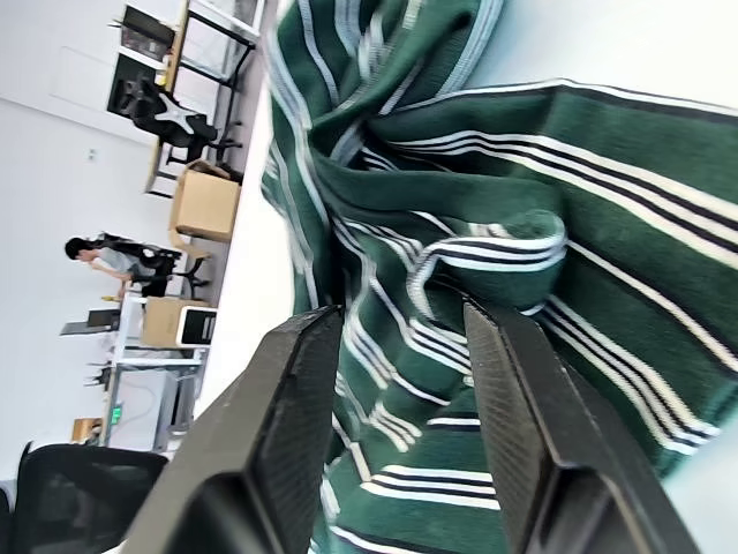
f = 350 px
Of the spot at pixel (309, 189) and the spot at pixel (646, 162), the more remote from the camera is the spot at pixel (309, 189).
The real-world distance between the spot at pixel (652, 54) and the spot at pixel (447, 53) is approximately 7.3 centimetres.
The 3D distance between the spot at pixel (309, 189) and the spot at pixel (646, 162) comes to 13.1 centimetres.
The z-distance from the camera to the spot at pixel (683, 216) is 7.5 centimetres.
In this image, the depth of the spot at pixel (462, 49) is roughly 14.0 centimetres.
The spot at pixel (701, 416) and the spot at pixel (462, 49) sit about 14.5 centimetres from each other.
